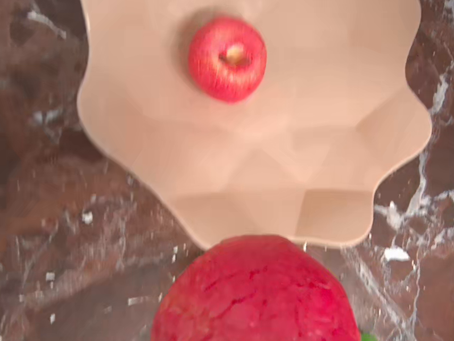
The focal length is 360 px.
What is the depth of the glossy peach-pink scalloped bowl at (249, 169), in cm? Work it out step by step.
True span ≈ 23.6 cm
Edge pixels: (87, 57), (409, 50)
Apparent span = √((409 − 87)² + (57 − 50)²) = 322 px
Depth = focal length × true span ÷ apparent span = 360 × 23.6 ÷ 322 = 26.4 cm
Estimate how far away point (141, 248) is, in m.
0.26
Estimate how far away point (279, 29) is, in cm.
30.2
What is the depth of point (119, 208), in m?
0.26
